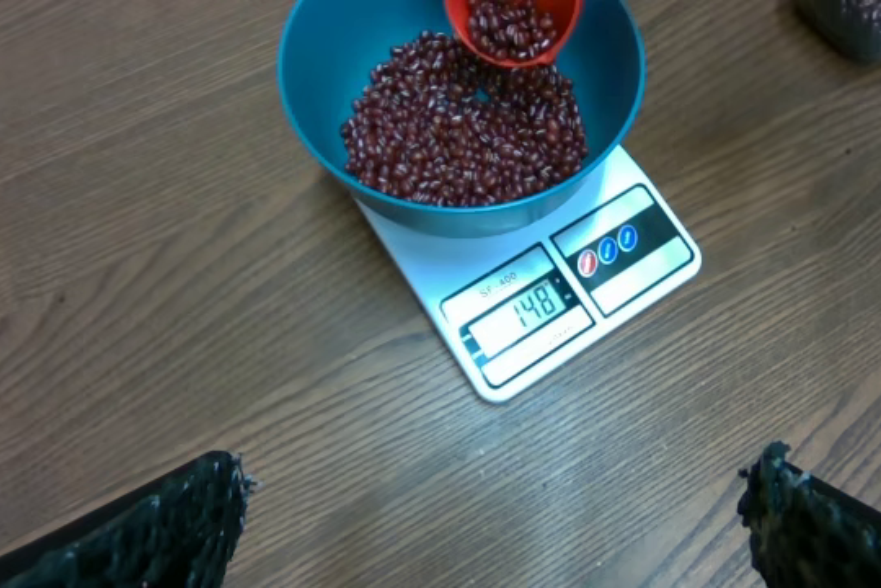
- tool-frame move to the blue bowl @ (x=340, y=33): left: 8 cm / up: 7 cm / forward: 23 cm
- the white scale @ (x=527, y=291) distance (gripper tips): 20 cm
